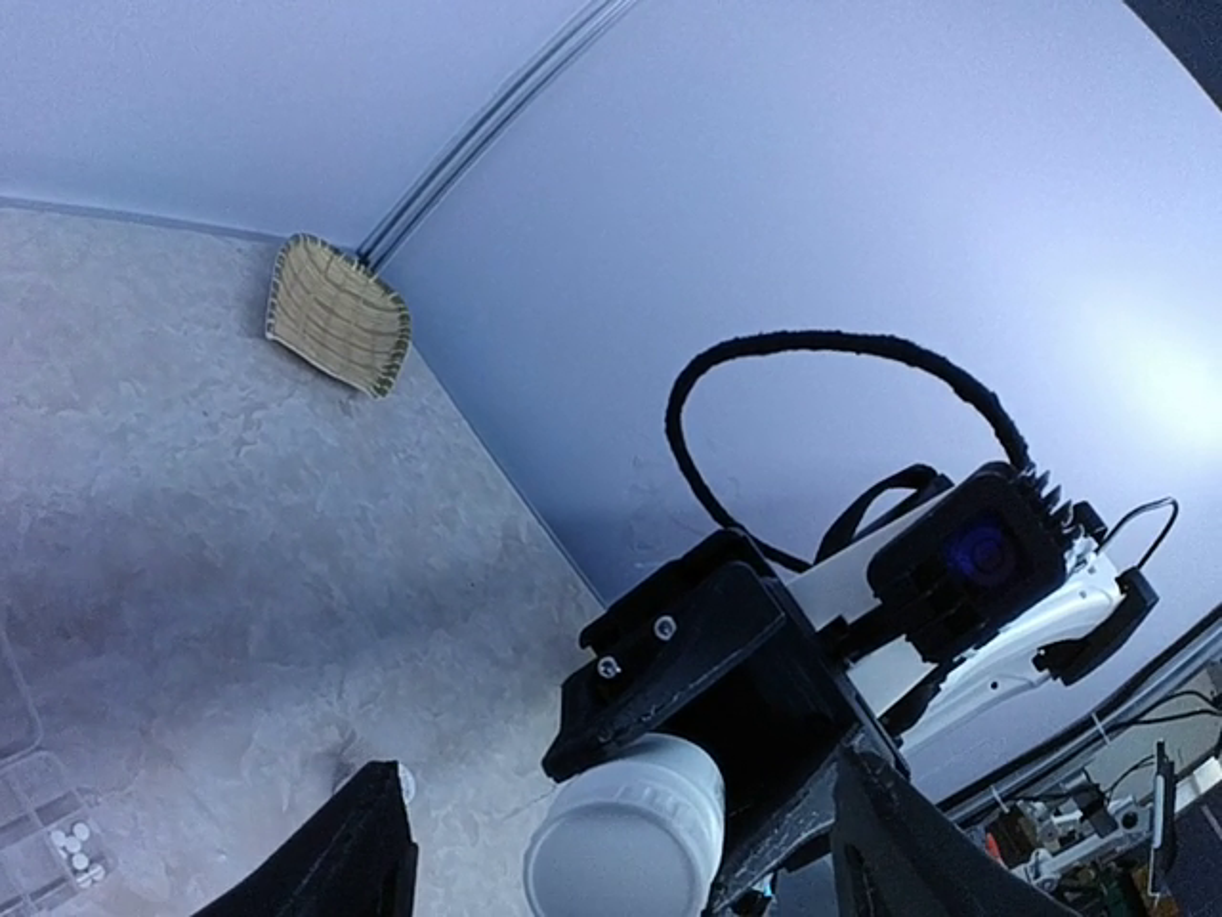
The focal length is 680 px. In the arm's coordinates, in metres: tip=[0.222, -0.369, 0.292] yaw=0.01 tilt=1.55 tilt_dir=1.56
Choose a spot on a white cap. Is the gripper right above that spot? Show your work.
White cap: at (631, 835)
Spot straight below the gripper: (621, 793)
Offset right in the image ≈ 0.000 m
Offset up in the image ≈ -0.008 m
Image right, in the arm's axes = (cos(yaw), sin(yaw)) = (cos(0.01), sin(0.01)) = (1.000, 0.010)
Image up, in the arm's axes = (-sin(yaw), cos(yaw)) = (-0.010, 1.000)
Move = offset right × image right + offset up × image up = 0.000 × (1.000, 0.010) + (-0.008) × (-0.010, 1.000) = (0.000, -0.008) m
New position = tip + move = (0.222, -0.369) + (0.000, -0.008) = (0.222, -0.377) m
Distance to move = √(0.000² + (-0.008)²) = 0.008 m
Lined up (within 0.02 m)? 0.008 < 0.02, so yes
